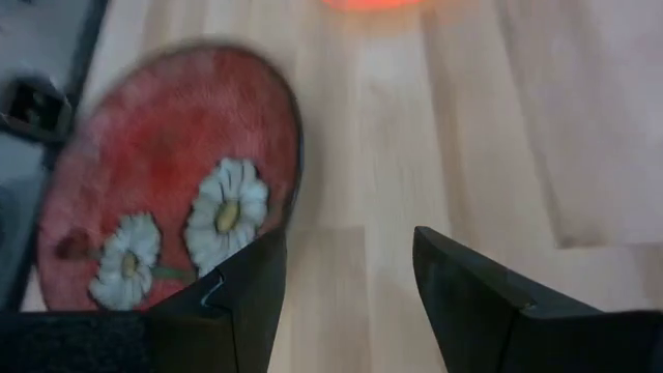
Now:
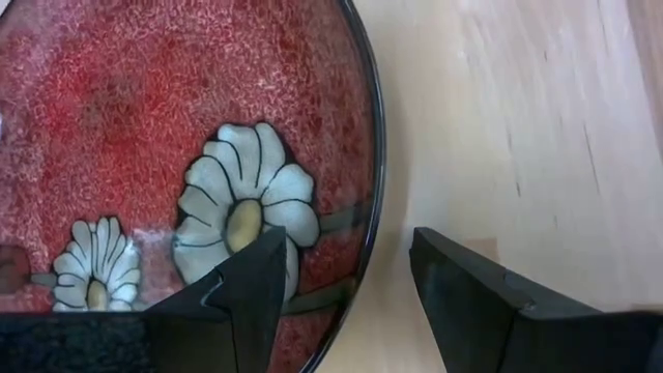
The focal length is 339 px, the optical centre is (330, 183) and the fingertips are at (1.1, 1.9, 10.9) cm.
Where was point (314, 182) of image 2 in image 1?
[269, 191]
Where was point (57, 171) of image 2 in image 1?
[118, 184]
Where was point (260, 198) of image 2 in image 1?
[239, 200]
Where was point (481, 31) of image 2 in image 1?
[375, 98]
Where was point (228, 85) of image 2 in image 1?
[230, 137]
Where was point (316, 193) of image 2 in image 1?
[269, 197]
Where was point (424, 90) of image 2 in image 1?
[337, 136]
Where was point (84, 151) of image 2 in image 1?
[138, 172]
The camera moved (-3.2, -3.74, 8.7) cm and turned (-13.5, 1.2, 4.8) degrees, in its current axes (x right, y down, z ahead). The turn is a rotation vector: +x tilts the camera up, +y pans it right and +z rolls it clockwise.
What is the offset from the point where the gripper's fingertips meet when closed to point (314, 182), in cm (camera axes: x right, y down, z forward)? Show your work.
In image 1: (269, 191)
Lens distortion: small
Corrected for the turn = (269, 191) rotated by (13.5, -1.2, -4.8) degrees = (258, 116)
Shift in y = 116 - 182 = -66 px
Pixels from centre = 116 - 183 = -67 px
Depth = (focal length * move down - pixels from centre * move ahead) / shift = (339 * (-3.74) - (-67) * 8.7) / (-66) = (-1267.86 - (-582.9)) / (-66) = -684.96 / (-66) = 10.4 cm
Right of the camera = (x - centre x) * depth / focal length = (314 - 330) * 10.4 / 339 = -0.5 cm
Down from the camera = (y - centre y) * depth / focal length = (182 - 183) * 10.4 / 339 = 0.0 cm
From the fingertips = (right, down, depth) - fingertips = (-0.5, 0.0, 10.4) - (1.1, 1.9, 10.9) = (-1.6, -1.9, -0.5) cm
Between the fingers? no
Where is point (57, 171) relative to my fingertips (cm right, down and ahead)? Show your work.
In image 1: (118, 184)
Lens distortion: small
Corrected for the turn = (118, 184) rotated by (13.5, -1.2, -4.8) degrees = (101, 121)
Shift in y = 121 - 171 = -50 px
Pixels from centre = 121 - 183 = -62 px
Depth = (focal length * move down - pixels from centre * move ahead) / shift = (339 * (-3.74) - (-62) * 8.7) / (-50) = (-1267.86 - (-539.4)) / (-50) = -728.46 / (-50) = 14.6 cm
Right of the camera = (x - centre x) * depth / focal length = (57 - 330) * 14.6 / 339 = -11.8 cm
Down from the camera = (y - centre y) * depth / focal length = (171 - 183) * 14.6 / 339 = -0.5 cm
From the fingertips = (right, down, depth) - fingertips = (-11.8, -0.5, 14.6) - (1.1, 1.9, 10.9) = (-12.9, -2.4, 3.7) cm
Between the fingers? no
